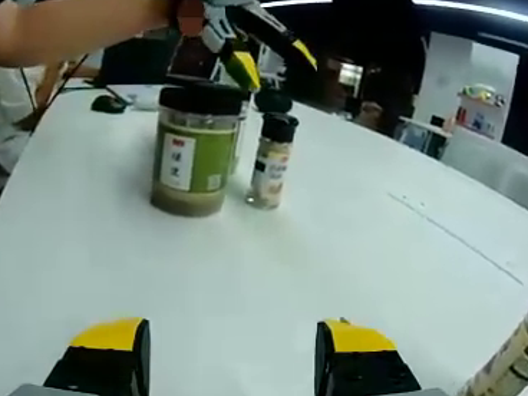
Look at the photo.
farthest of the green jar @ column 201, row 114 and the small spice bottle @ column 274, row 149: small spice bottle
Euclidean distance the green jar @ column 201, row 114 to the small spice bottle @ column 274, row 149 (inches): 3.9
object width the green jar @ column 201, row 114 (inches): 3.0
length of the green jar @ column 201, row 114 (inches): 5.2
